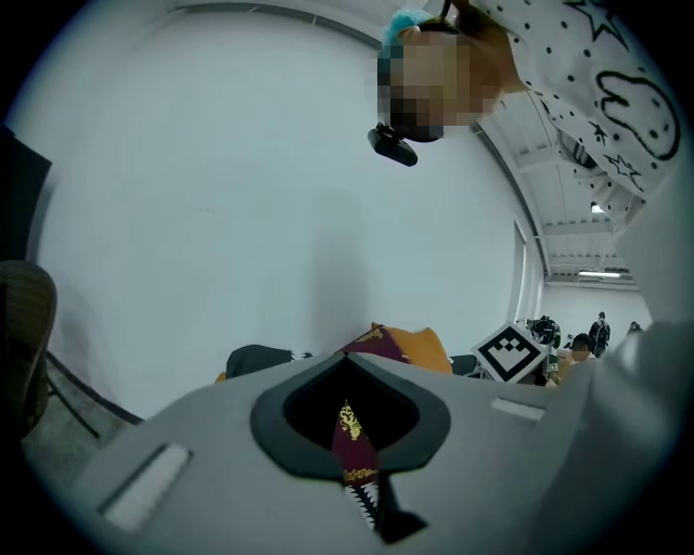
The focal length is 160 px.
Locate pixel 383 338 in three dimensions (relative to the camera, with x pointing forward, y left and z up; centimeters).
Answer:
(28.0, -6.7, -11.5)

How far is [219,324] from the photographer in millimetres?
401

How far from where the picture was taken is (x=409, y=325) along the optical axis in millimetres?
676

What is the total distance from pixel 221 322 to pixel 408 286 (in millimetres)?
688

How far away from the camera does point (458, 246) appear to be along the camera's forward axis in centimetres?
80.3

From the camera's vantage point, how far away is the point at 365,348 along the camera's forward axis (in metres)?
0.279

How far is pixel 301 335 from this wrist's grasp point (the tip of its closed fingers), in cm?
44.3

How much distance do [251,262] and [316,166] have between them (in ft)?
1.272

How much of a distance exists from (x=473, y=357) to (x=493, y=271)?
2.201ft

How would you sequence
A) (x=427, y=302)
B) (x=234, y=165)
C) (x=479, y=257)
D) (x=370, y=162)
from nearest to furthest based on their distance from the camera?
1. (x=234, y=165)
2. (x=370, y=162)
3. (x=427, y=302)
4. (x=479, y=257)

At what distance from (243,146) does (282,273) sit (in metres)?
0.444

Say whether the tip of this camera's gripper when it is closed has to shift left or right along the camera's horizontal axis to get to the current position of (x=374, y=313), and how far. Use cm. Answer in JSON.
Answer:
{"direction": "right", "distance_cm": 10.1}

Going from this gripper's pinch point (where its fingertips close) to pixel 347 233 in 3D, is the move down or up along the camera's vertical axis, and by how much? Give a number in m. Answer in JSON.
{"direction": "up", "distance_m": 0.198}

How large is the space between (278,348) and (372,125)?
0.975m

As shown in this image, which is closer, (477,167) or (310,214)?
(310,214)

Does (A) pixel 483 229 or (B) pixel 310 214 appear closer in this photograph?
(B) pixel 310 214

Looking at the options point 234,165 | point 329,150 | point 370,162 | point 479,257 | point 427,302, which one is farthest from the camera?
point 479,257

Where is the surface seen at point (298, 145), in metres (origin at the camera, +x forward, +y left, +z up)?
(0.469, 0.164, 0.451)

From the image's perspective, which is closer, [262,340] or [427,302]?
[262,340]

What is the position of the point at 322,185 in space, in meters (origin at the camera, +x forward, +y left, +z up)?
(0.512, 0.080, 0.304)

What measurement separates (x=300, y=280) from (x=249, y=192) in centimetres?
31.6

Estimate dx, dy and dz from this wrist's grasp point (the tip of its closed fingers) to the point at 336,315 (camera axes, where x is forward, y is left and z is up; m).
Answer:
(0.438, 0.040, -0.087)

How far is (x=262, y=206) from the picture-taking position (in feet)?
1.451

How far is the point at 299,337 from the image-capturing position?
0.498 meters

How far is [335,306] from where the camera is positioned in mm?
545

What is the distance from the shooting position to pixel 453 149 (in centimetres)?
81.4

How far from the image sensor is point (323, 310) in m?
0.529
